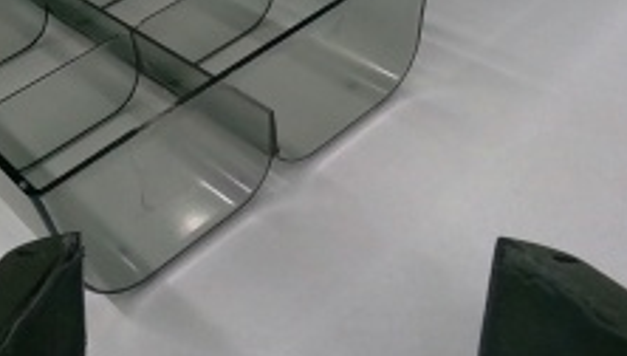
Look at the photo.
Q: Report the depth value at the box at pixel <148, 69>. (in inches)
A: around 7.5 inches
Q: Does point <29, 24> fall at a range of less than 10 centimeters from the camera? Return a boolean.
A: false
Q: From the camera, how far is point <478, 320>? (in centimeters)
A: around 14.3 centimeters
